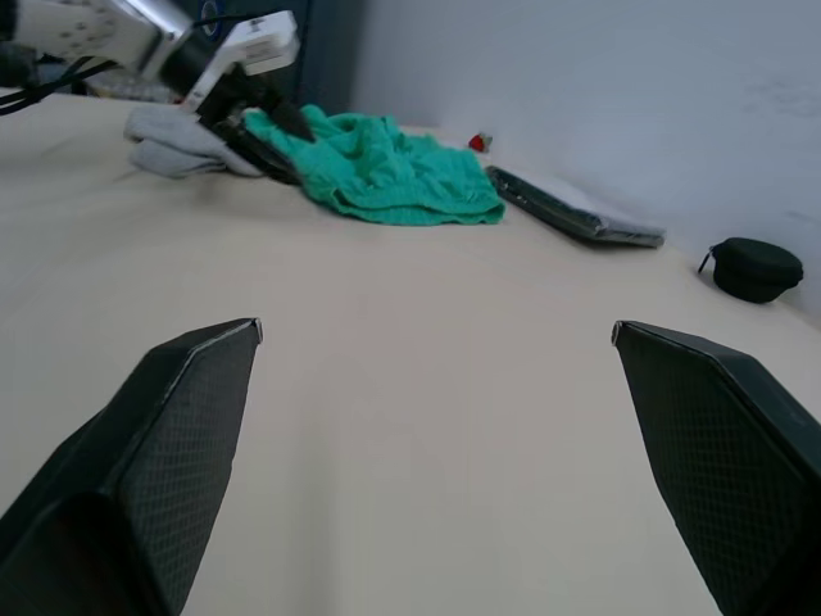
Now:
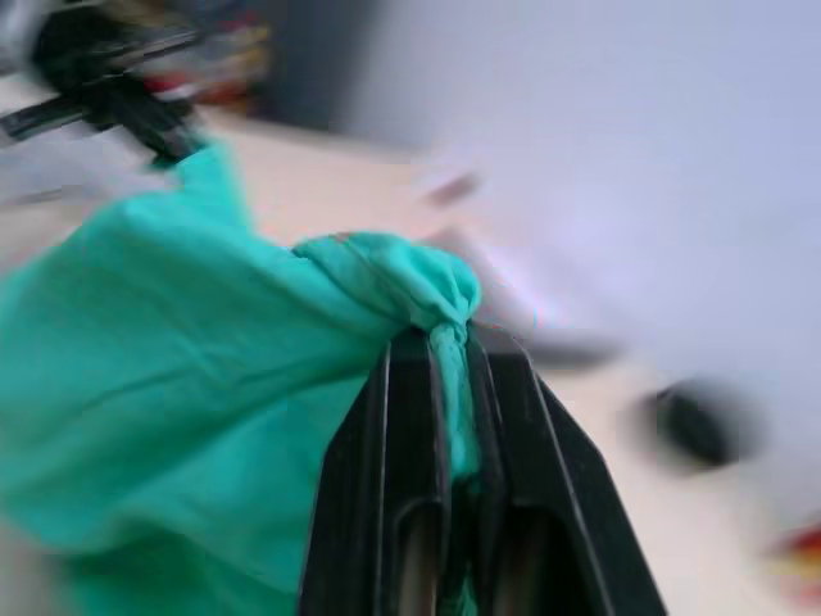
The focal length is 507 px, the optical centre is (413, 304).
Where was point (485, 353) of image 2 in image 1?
on the gripper
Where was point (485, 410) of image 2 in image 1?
on the gripper
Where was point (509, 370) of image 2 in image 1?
on the gripper
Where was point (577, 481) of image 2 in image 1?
on the gripper
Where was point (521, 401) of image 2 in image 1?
on the gripper
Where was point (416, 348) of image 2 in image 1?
on the gripper
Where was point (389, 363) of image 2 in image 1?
on the gripper
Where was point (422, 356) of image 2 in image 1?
on the gripper
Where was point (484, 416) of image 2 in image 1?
on the gripper
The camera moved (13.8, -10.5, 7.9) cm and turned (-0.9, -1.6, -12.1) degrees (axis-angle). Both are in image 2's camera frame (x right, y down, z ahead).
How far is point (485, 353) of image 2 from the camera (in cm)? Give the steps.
Match in image 1: it moves with the camera, so can't triangulate
Estimated depth ≈ 7.7 cm
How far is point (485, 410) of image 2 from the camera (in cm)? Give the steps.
Match in image 1: it moves with the camera, so can't triangulate
Estimated depth ≈ 6.7 cm
